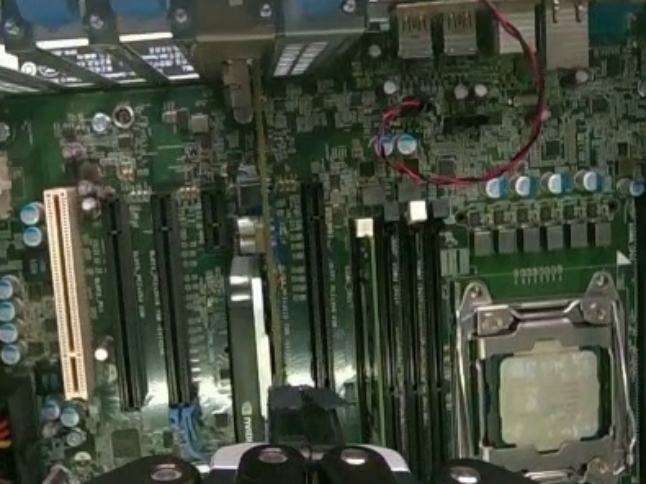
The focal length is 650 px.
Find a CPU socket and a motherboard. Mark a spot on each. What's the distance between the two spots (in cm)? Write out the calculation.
CPU socket: pixel (543, 411), depth ~ 27.5 cm
Motherboard: pixel (195, 259), depth ~ 27.0 cm
Difference across the image ~ 16.3 cm
Depth difference = 27.5 - 27.0 = 0.5 cm
Total distance = sqrt(difference across the image**2 + depth difference**2) = sqrt(16.3**2 + 0.5**2) = 16.3 cm
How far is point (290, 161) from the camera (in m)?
0.27
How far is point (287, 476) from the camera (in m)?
0.10
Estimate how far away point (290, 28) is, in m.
0.16
